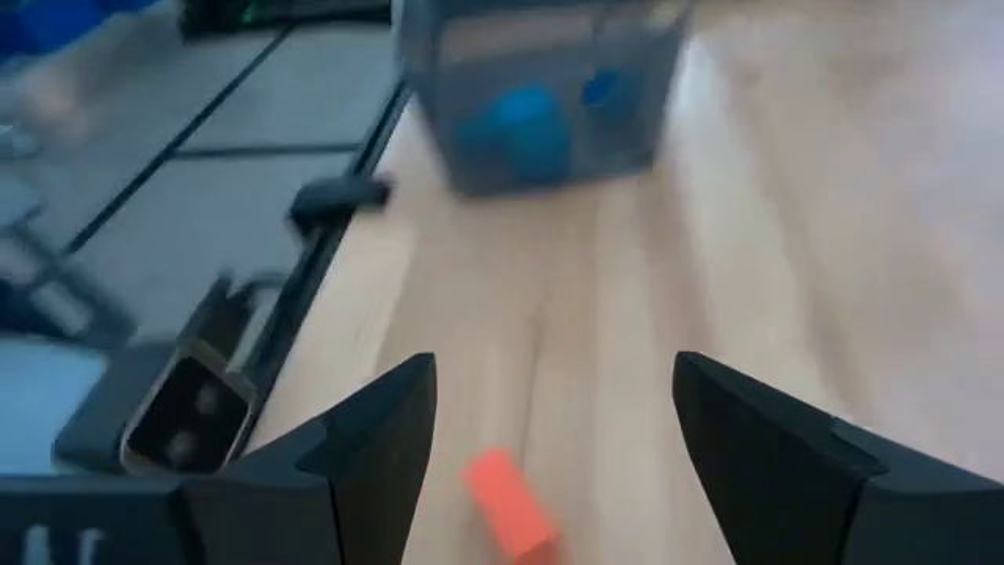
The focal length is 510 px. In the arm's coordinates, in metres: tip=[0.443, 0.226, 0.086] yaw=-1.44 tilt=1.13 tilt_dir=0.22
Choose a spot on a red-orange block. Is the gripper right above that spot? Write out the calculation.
Red-orange block: pixel (524, 531)
Going straight down, the gripper lands at: (584, 511)
Gap right in the image: about -0.017 m
Gap up in the image: about -0.014 m
Image right, in the arm's axes = (cos(yaw), sin(yaw)) = (cos(-1.44), sin(-1.44)) = (0.130, -0.991)
Image up, in the arm's axes = (-sin(yaw), cos(yaw)) = (0.991, 0.130)
Move = gap right * image right + gap up * image up = -0.017 * (0.130, -0.991) + (-0.014) * (0.991, 0.130) = (-0.016, 0.015) m
Target = tip + move = (0.443, 0.226) + (-0.016, 0.015) = (0.427, 0.241) m
Distance to move = sqrt((-0.016)^2 + 0.015^2) = 0.022 m
Lined up (within 0.02 m)? 0.022 >= 0.02, so no
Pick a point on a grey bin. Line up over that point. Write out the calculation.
Grey bin: pixel (538, 76)
Going straight down, the gripper lands at: (584, 511)
Gap right in the image: about 0.003 m
Gap up in the image: about 0.161 m
Image right, in the arm's axes = (cos(yaw), sin(yaw)) = (cos(-1.44), sin(-1.44)) = (0.130, -0.991)
Image up, in the arm's axes = (-sin(yaw), cos(yaw)) = (0.991, 0.130)
Move = gap right * image right + gap up * image up = 0.003 * (0.130, -0.991) + 0.161 * (0.991, 0.130) = (0.160, 0.018) m
Target = tip + move = (0.443, 0.226) + (0.160, 0.018) = (0.603, 0.244) m
Distance to move = sqrt(0.160^2 + 0.018^2) = 0.161 m
Lined up before the move (within 0.02 m)? 0.161 >= 0.02, so no
